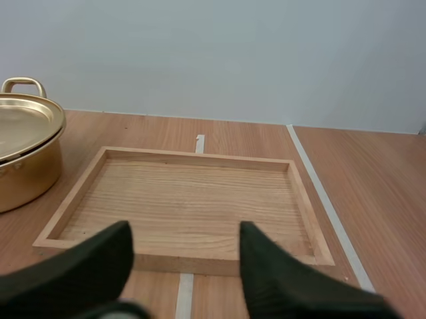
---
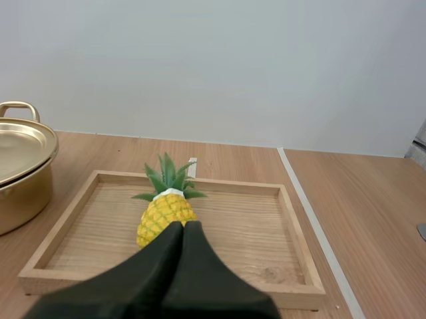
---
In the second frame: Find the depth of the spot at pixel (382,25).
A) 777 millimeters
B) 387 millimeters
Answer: B) 387 millimeters
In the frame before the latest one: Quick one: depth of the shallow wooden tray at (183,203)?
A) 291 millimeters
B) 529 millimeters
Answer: A) 291 millimeters
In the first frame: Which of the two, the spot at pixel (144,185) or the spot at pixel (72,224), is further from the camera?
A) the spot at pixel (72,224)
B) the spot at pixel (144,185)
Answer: B) the spot at pixel (144,185)
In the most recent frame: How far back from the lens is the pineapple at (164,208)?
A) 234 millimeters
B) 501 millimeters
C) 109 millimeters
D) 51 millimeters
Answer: A) 234 millimeters
